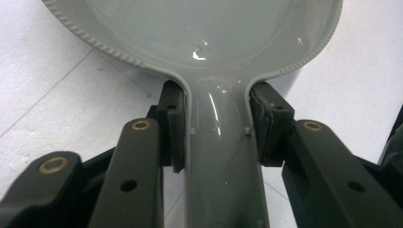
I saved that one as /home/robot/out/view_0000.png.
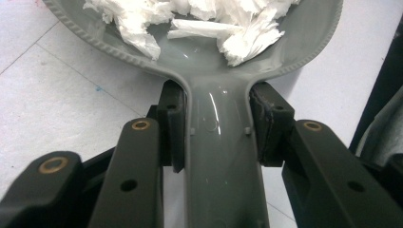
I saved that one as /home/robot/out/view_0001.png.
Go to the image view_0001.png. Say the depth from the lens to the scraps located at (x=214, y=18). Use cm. 13.1 cm
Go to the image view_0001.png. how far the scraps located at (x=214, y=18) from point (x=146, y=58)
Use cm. 5.3 cm
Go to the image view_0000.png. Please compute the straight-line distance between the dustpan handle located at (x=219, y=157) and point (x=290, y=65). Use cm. 6.1 cm
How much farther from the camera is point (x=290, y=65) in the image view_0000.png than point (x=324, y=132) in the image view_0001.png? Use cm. 3.2 cm
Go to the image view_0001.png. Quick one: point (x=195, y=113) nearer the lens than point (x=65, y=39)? yes
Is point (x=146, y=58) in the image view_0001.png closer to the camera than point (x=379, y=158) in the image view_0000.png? yes
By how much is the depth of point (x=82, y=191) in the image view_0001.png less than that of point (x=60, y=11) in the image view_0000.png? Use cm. 2.7 cm
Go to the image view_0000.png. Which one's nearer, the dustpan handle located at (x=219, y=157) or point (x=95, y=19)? the dustpan handle located at (x=219, y=157)
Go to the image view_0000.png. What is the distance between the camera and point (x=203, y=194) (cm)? 8.2 cm
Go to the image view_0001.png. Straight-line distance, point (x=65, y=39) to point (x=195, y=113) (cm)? 8.9 cm
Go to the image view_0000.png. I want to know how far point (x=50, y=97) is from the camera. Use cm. 11.2 cm
